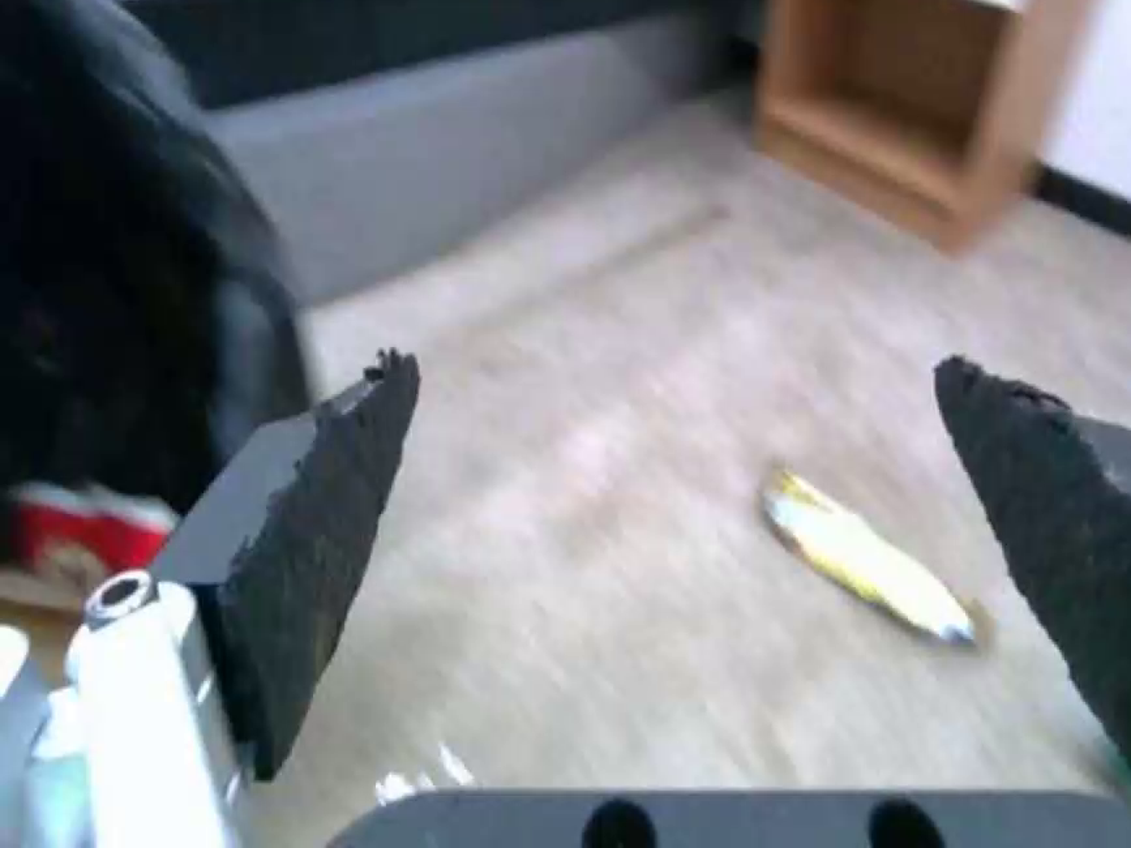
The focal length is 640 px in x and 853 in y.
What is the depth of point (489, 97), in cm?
85.8
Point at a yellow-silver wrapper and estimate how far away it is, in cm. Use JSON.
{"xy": [866, 556], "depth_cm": 57.6}
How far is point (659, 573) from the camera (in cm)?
56.8
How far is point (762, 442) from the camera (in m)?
0.690
